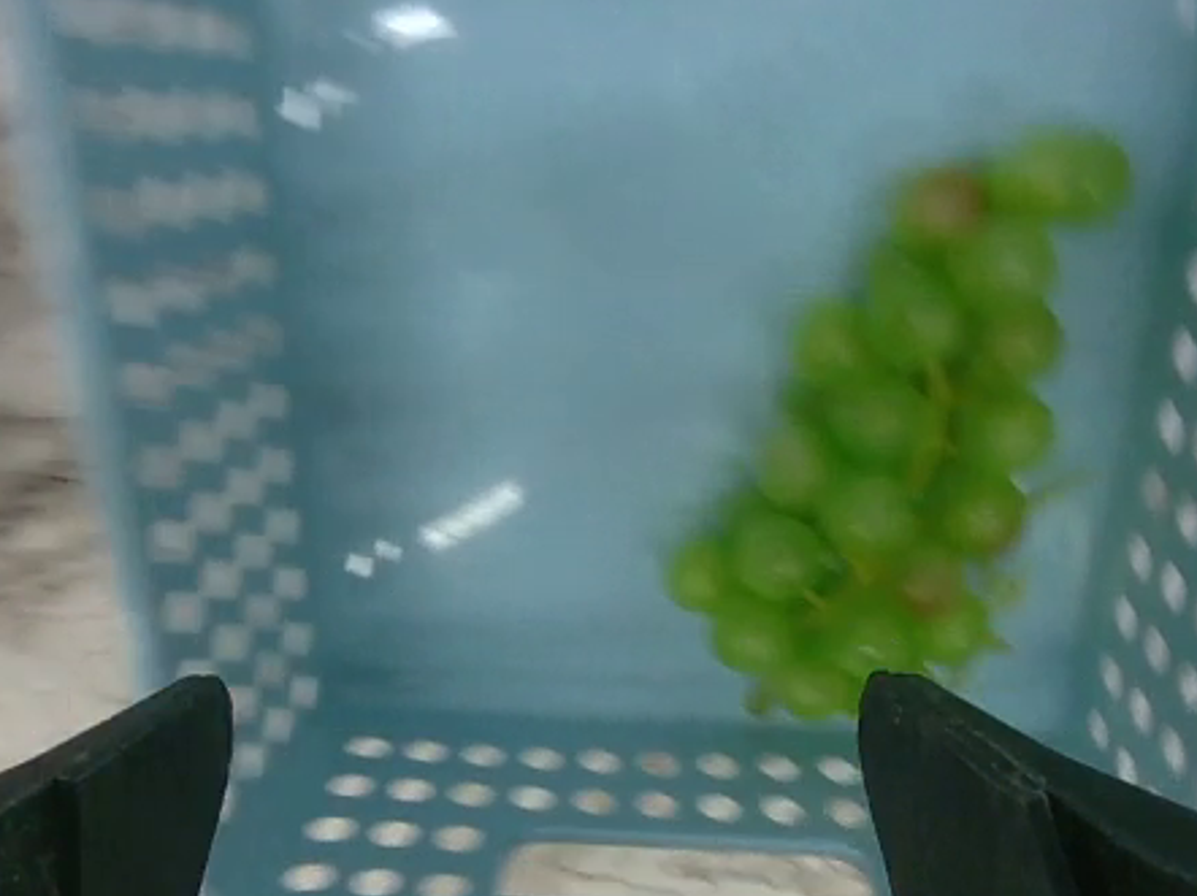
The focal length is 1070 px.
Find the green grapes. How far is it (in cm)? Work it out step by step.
Location: (900, 437)
Edge pixels: (780, 708), (1085, 131)
Size in the image = sqrt((1085 - 780)^2 + (708 - 131)^2) = 653 px
Physical size: about 13.3 cm
Depth = focal length * physical size / size in the image = 1070 * 13.3 / 653 = 21.8 cm
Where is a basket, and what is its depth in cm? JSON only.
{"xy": [537, 315], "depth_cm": 24.4}
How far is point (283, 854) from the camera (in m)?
0.231
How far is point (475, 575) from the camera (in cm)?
27.1
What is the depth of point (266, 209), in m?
0.231
